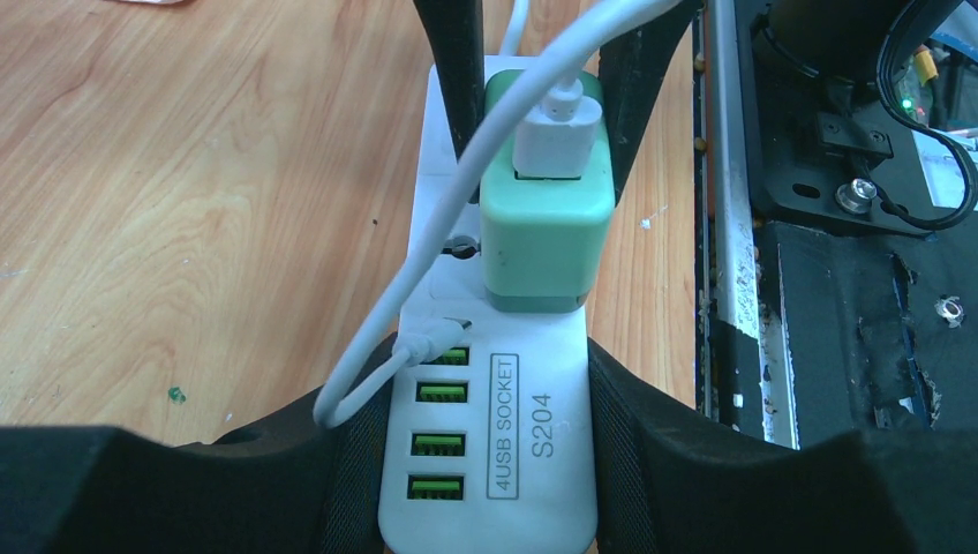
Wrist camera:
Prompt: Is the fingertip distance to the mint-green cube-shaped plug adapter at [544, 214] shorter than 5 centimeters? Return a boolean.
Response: false

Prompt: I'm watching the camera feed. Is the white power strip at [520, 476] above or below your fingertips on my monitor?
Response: In the image, the white power strip at [520, 476] is below the fingertips.

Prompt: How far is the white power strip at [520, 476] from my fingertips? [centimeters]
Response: About 4.6 centimeters from the white power strip at [520, 476].

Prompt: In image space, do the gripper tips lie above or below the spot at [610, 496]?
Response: In the picture, the gripper tips are above the spot at [610, 496].

